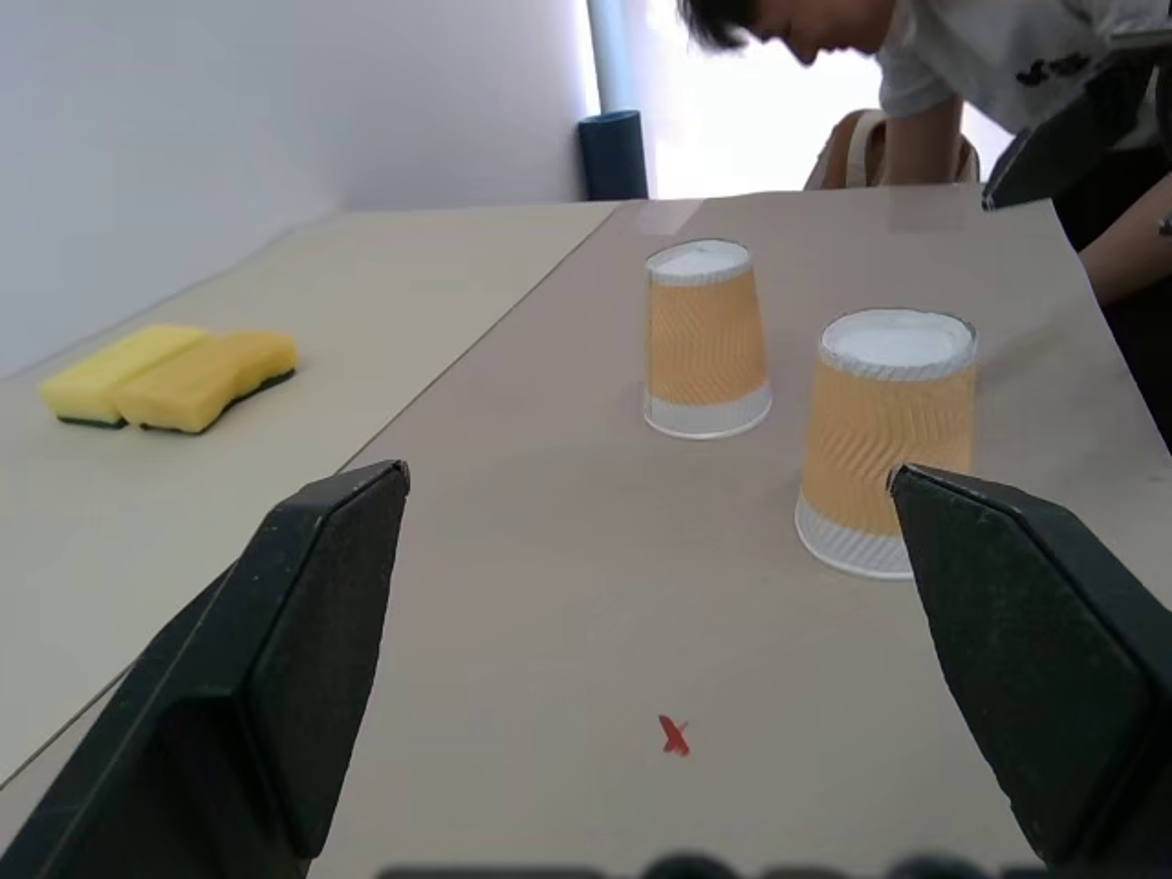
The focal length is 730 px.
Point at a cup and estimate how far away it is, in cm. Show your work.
Pixel: (892, 401)
Opposite edges: (871, 575), (908, 310)
Apparent size = sqrt((908 - 871)**2 + (575 - 310)**2) = 268 px
Physical size ~ 10.0 cm
Depth = focal length * physical size / apparent size = 730 * 10.0 / 268 = 27.2 cm
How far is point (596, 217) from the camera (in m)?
0.757
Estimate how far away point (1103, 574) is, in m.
0.068
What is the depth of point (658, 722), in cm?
22.7
